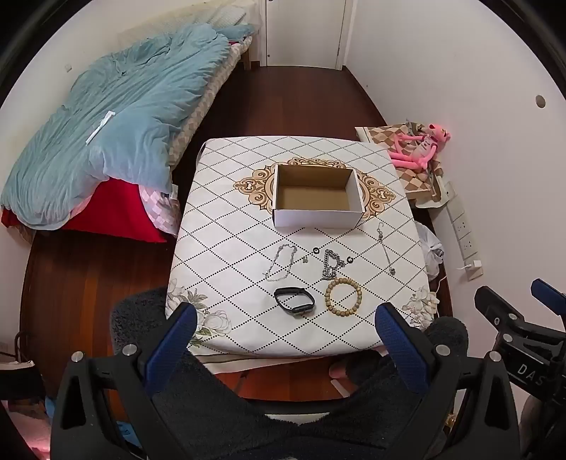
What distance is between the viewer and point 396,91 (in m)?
1.032

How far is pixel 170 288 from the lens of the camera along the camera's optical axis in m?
0.400

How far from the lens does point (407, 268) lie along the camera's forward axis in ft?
1.417

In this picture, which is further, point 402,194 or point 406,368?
point 402,194

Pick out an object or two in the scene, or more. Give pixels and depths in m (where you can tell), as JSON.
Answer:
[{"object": "wooden bead bracelet", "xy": [343, 297]}, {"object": "blue duvet", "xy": [116, 117], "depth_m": 0.407}, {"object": "black watch band", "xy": [294, 300]}, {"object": "long earring chain", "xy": [385, 249]}, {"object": "patterned cloth", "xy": [226, 254], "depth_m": 0.437}, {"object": "pink plush toy", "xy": [420, 145], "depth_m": 0.808}]

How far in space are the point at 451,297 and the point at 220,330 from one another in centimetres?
95.8

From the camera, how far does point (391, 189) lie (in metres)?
0.529

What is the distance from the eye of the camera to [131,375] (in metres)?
0.049

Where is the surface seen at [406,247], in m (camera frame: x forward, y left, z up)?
(0.455, -0.288, -0.017)

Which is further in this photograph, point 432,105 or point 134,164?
point 432,105

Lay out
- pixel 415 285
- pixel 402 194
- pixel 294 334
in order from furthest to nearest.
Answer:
pixel 402 194
pixel 415 285
pixel 294 334

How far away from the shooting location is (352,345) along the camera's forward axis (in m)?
0.364

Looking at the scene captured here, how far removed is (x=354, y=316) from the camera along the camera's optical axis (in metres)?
0.388

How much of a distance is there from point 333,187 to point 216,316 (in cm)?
39.5

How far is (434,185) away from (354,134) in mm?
711

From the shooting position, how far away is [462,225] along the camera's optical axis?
0.686 meters

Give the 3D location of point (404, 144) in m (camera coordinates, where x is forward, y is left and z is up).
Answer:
(0.924, -0.624, 0.500)

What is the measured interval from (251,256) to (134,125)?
1.582ft
